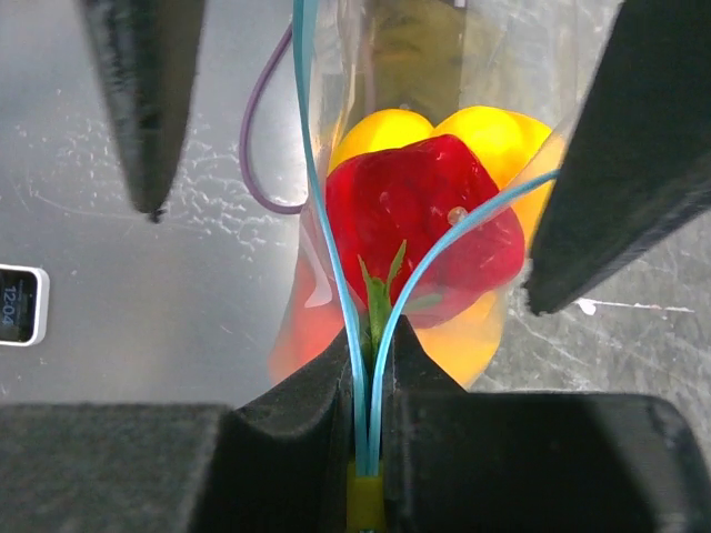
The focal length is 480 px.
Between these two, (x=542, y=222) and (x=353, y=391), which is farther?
(x=542, y=222)

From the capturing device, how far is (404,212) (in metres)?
0.164

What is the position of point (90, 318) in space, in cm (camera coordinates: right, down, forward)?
(-25.6, 5.0, 49.1)

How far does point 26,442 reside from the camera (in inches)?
1.34

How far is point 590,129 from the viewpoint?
102 millimetres

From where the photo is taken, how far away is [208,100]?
47.3 centimetres

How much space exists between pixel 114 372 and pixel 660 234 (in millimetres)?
502

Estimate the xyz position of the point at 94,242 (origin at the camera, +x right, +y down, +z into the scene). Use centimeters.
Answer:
(-25.2, -2.3, 49.2)

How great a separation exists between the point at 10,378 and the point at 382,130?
0.486 m

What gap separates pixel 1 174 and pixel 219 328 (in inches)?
10.93

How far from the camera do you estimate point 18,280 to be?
49.8cm

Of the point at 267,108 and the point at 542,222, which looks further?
the point at 267,108

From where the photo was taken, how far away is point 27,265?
505mm

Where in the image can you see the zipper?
(326, 222)

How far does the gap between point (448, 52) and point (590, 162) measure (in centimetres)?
37.6

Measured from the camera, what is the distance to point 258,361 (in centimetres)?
45.6

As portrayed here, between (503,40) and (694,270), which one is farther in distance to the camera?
(503,40)

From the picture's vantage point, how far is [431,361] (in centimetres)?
9.9
